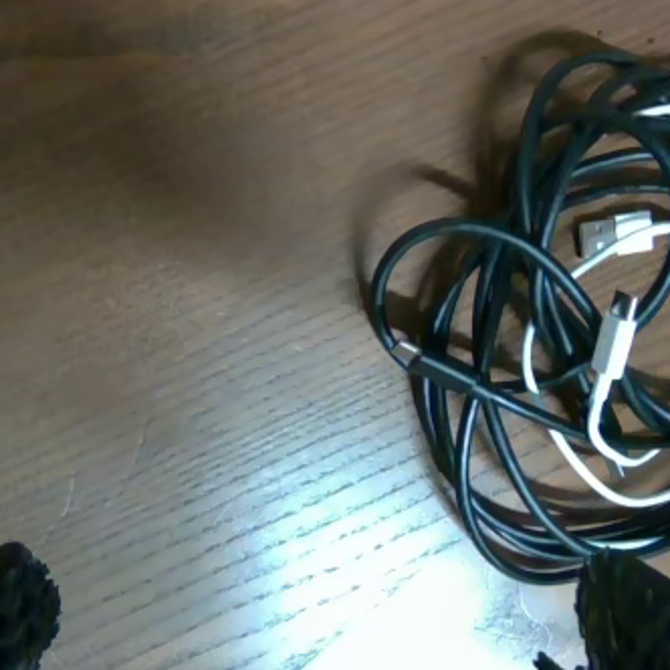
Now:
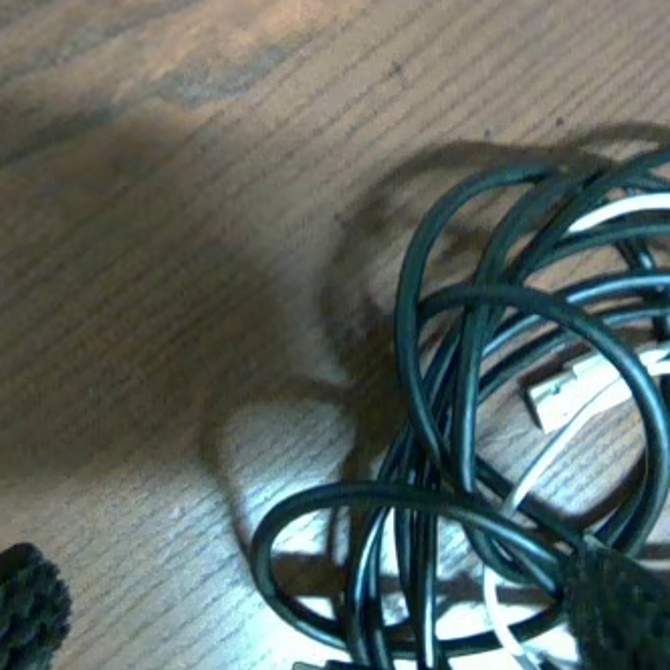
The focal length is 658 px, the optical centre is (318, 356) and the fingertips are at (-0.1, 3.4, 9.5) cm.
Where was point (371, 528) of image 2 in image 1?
[453, 286]
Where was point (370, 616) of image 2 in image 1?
[441, 345]
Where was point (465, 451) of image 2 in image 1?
[546, 231]
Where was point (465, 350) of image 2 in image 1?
[564, 162]
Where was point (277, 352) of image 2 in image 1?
[419, 142]
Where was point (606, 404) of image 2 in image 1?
[627, 249]
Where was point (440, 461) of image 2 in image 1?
[529, 234]
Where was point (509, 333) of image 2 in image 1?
[585, 169]
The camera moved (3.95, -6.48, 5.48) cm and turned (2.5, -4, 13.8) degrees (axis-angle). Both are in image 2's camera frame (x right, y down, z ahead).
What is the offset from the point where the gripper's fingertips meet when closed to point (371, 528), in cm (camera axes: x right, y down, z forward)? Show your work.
Match in image 1: (453, 286)
Lens distortion: small
With the camera's turn undone = (453, 286) rotated by (-2.5, 4, -13.8) degrees = (483, 278)
Shift in y = 278 − 528 = -250 px
Pixels from centre = 278 − 356 = -78 px
Depth = (focal length × move down − pixels from centre × move ahead) / shift = (658 × (-6.48) − (-78) × 5.48) / (-250) = (-4263.84 − (-427.44)) / (-250) = -3836.4 / (-250) = 15.3 cm
Right of the camera = (x − centre x) × depth / focal length = (371 − 318) × 15.3 / 658 = 1.2 cm
Down from the camera = (y − centre y) × depth / focal length = (528 − 356) × 15.3 / 658 = 4.0 cm
Offset = (right, down, depth) − fingertips = (1.2, 4.0, 15.3) − (-0.1, 3.4, 9.5) = (1.3, 0.6, 5.8) cm
Between the fingers? no
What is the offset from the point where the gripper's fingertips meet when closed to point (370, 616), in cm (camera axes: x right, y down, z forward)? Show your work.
Match in image 1: (441, 345)
Lens distortion: small
With the camera's turn undone = (441, 345) rotated by (-2.5, 4, -13.8) degrees = (486, 338)
Shift in y = 338 − 616 = -278 px
Pixels from centre = 338 − 356 = -18 px
Depth = (focal length × move down − pixels from centre × move ahead) / shift = (658 × (-6.48) − (-18) × 5.48) / (-278) = (-4263.84 − (-98.64)) / (-278) = -4165.2 / (-278) = 15.0 cm
Right of the camera = (x − centre x) × depth / focal length = (370 − 318) × 15.0 / 658 = 1.2 cm
Down from the camera = (y − centre y) × depth / focal length = (616 − 356) × 15.0 / 658 = 5.9 cm
Offset = (right, down, depth) − fingertips = (1.2, 5.9, 15.0) − (-0.1, 3.4, 9.5) = (1.3, 2.5, 5.5) cm
Between the fingers? no
